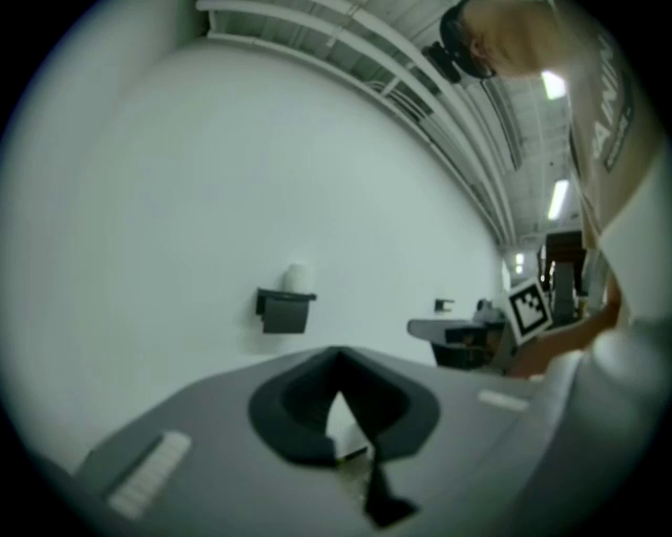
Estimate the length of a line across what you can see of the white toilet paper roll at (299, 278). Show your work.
Real size ~ 9.4 cm
Endpoints: (282, 278), (311, 278)
Size in the image = 311 - 282 = 29 px
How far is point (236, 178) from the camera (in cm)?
45.1
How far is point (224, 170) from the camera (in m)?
0.427
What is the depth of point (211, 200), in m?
0.412
